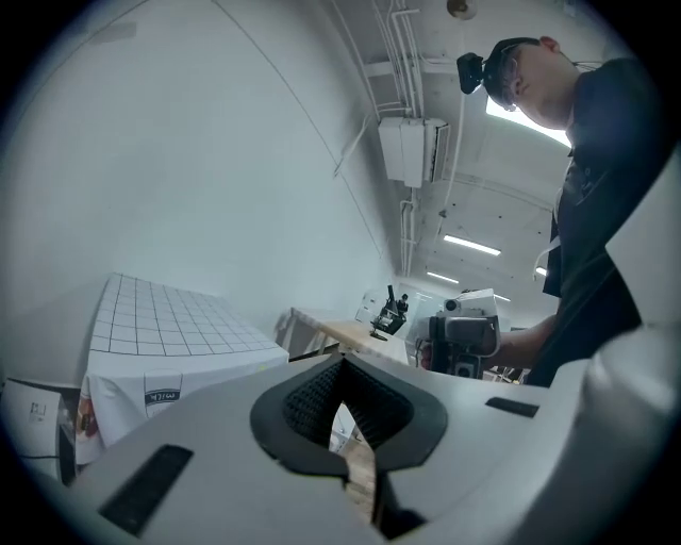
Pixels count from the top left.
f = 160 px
Question: Estimate the camera's range to the point at (338, 234). Give it in millimeters. Roughly is fine. Just the number.
Answer: 1370

Question: Is the point at (377, 253) at less than 1000 mm from the camera?
Answer: no

Question: Report the depth value at the point at (345, 163). Give it in millimeters. Roughly is fine. Just the number.
Answer: 1155

